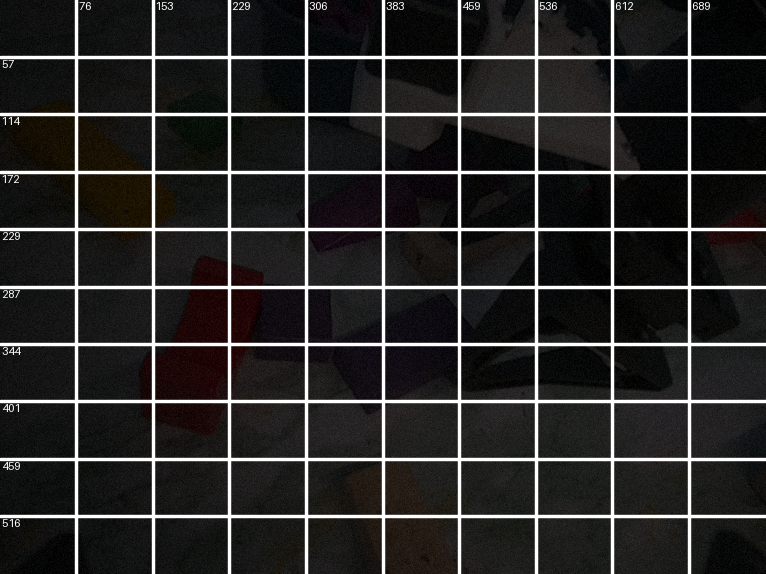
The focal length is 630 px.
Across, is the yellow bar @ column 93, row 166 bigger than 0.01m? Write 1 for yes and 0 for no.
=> 1
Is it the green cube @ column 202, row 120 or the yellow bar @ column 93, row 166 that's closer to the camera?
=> The closer one is the yellow bar.
